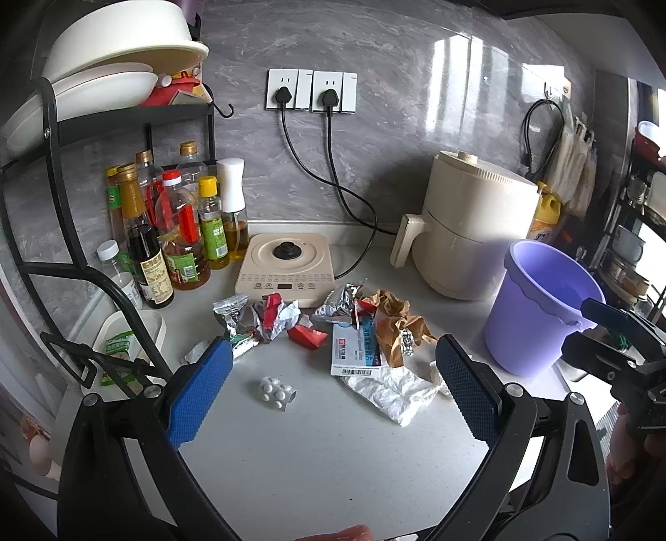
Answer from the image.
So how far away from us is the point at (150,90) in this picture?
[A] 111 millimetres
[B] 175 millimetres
B
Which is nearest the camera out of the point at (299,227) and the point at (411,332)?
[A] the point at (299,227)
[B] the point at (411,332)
B
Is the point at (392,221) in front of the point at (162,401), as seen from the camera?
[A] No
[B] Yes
A
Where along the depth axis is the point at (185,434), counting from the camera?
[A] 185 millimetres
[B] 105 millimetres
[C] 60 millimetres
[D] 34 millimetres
C
